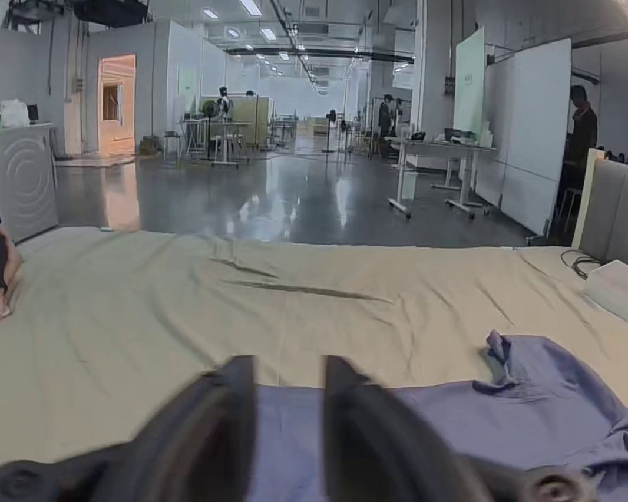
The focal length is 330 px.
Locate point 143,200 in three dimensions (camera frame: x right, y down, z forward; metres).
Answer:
(-1.866, -0.522, 3.326)

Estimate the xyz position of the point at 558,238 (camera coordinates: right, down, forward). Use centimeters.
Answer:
(222.1, -5.1, 254.0)

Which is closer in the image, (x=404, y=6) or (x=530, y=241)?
(x=530, y=241)

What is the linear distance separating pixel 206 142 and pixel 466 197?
4.655m

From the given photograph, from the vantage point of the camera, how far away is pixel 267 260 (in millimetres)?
893

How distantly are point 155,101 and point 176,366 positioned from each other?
7.239m

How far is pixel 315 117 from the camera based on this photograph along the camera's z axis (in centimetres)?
671.4

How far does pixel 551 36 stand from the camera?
16.207 ft

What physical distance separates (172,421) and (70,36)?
8422mm

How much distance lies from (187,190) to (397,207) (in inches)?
98.07

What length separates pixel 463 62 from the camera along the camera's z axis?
3783 millimetres

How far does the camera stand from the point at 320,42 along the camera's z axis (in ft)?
21.931

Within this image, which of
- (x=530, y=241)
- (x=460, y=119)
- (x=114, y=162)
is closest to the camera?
(x=530, y=241)

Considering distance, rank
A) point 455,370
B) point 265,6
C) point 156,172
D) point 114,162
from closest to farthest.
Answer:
point 455,370 < point 156,172 < point 114,162 < point 265,6

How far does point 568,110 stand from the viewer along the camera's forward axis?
207.7 centimetres

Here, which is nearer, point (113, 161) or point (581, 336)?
point (581, 336)

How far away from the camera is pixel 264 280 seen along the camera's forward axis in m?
0.780

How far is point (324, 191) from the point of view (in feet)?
13.338

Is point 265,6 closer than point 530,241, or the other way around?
point 530,241

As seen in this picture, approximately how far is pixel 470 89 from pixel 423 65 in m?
2.013

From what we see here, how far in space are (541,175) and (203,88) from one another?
679.4cm

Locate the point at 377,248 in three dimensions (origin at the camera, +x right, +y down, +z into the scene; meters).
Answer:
(0.194, -0.005, 1.019)

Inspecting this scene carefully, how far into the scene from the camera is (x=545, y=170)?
2.522 meters
